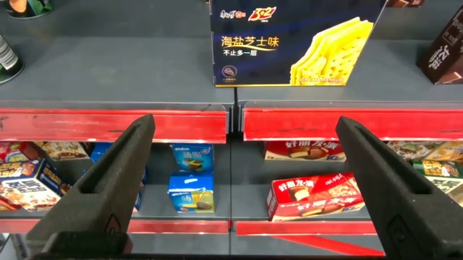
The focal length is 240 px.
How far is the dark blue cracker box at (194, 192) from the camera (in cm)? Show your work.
Actual size ≈ 9.8 cm
Endpoints: (168, 193), (213, 192)
Size in pixels = √((213 − 168)² + (193 − 192)²) = 45 px
Distance from the camera = focal length × actual size / size in pixels = 240 × 9.8 / 45 = 52.3 cm
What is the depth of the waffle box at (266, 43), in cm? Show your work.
Actual size ≈ 15.3 cm
Endpoints: (213, 43), (364, 43)
Size in pixels = 364 − 213 = 151 px
Distance from the camera = focal length × actual size / size in pixels = 240 × 15.3 / 151 = 24.3 cm
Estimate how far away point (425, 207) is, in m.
0.070
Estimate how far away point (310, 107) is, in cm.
26.3
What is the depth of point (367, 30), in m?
0.225
